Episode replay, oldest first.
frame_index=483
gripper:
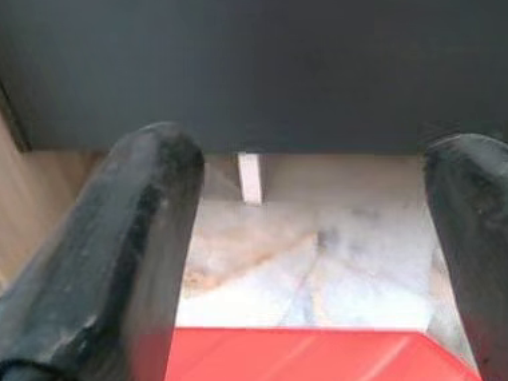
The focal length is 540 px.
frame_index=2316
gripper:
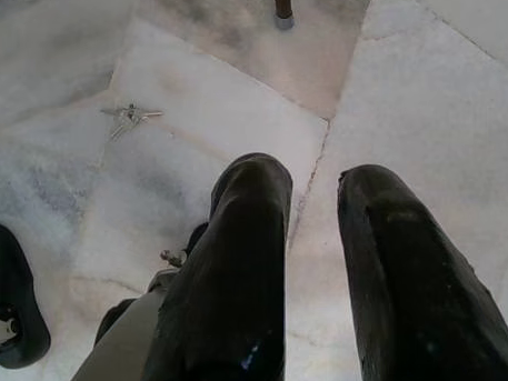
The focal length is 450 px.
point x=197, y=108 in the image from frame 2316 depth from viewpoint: 25.7 inches
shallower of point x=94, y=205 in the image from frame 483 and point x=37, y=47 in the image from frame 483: point x=94, y=205 in the image from frame 483
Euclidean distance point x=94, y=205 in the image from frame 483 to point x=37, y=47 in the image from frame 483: 32.1 inches
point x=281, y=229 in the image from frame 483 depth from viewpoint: 43.0 inches
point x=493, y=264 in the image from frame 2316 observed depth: 26.8 inches
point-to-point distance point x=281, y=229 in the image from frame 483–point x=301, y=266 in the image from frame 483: 4.1 inches
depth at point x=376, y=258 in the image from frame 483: 40.2 inches
